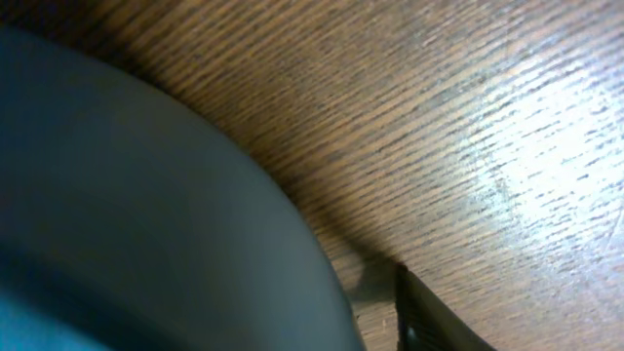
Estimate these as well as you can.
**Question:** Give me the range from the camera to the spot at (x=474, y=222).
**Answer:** roughly 8.7 centimetres

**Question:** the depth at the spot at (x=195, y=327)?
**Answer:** roughly 4.4 centimetres

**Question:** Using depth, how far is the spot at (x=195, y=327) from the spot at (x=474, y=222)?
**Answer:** roughly 7.6 centimetres

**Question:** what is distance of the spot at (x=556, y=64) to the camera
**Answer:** roughly 7.0 centimetres

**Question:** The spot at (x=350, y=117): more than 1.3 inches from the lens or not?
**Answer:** yes

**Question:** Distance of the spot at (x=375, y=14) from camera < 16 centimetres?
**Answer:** yes

